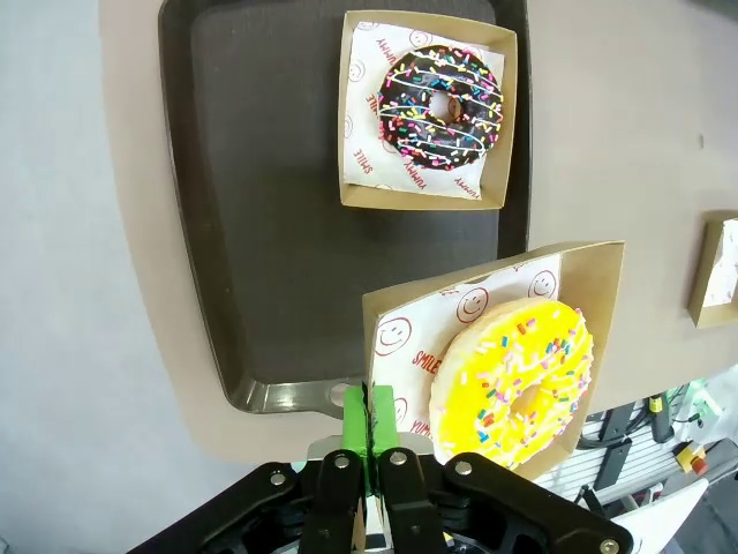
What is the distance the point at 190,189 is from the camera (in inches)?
12.43

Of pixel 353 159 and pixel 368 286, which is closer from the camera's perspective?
pixel 353 159

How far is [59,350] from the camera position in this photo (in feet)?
4.206

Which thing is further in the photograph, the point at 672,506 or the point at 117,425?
the point at 117,425

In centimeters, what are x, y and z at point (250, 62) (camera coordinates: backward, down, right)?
(-29.1, -17.4, -9.2)

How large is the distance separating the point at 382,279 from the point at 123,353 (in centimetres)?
131.6

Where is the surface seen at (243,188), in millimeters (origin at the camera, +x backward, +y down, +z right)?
(-331, -78, -102)

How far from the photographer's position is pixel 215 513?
0.263 ft

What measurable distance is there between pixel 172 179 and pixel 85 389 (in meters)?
1.492

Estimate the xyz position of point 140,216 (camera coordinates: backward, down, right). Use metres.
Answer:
(-0.336, -0.059, -0.205)

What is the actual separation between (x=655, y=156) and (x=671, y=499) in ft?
3.333

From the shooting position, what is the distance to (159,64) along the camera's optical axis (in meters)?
0.284

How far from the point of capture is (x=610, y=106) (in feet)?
1.069

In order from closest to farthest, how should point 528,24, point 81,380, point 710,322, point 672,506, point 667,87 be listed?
point 528,24, point 667,87, point 710,322, point 672,506, point 81,380

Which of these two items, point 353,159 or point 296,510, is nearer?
point 296,510

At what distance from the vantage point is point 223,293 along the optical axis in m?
0.364

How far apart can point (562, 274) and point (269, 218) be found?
24.2cm

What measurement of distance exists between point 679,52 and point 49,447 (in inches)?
95.65

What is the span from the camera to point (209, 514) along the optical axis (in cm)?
7.9

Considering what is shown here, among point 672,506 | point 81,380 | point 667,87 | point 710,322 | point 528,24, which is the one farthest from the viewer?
point 81,380

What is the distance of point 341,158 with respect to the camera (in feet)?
0.954

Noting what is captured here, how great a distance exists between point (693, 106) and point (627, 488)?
2.996ft

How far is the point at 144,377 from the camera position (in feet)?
4.439
